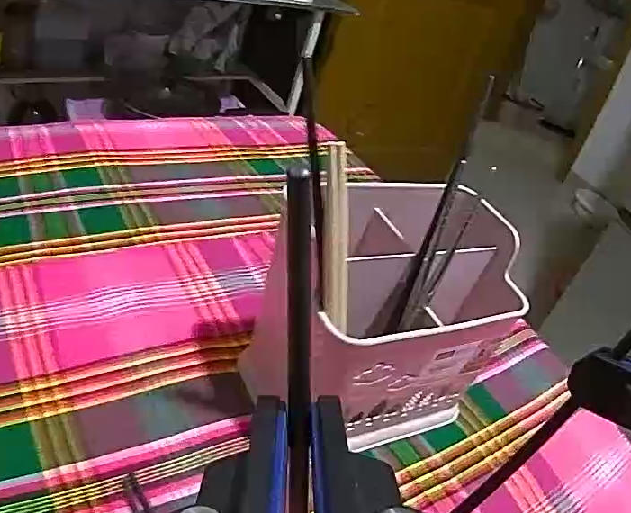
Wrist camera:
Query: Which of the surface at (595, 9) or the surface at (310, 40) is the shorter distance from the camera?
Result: surface at (310, 40)
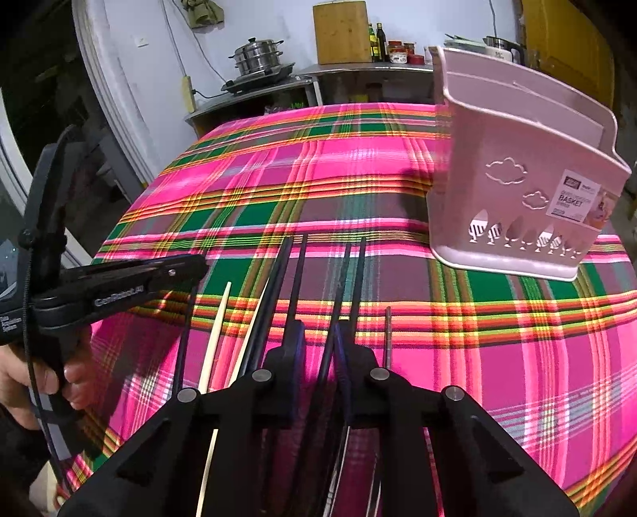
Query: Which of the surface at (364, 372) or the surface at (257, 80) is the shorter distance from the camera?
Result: surface at (364, 372)
